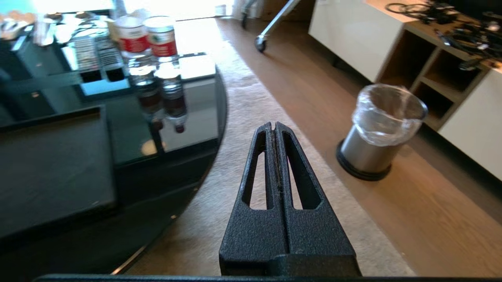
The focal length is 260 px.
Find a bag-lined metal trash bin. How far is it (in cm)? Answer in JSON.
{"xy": [379, 132], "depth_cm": 81.7}
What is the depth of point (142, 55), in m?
0.592
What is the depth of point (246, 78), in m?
1.439
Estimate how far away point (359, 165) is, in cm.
100.6
